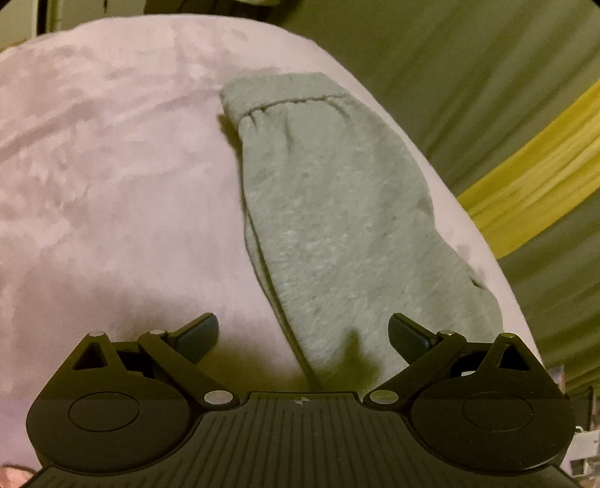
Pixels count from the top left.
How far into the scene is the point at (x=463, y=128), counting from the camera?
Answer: 84.8 centimeters
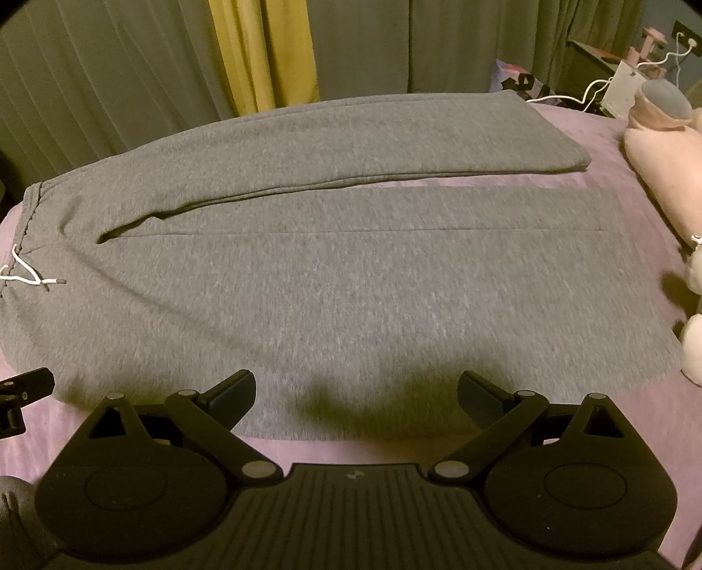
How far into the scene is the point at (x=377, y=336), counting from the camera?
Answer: 25.5 centimeters
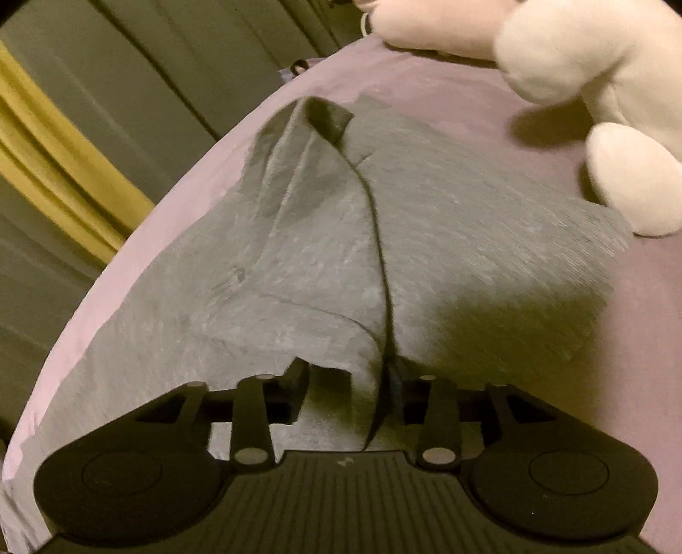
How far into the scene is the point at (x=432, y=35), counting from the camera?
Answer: 24.2 centimeters
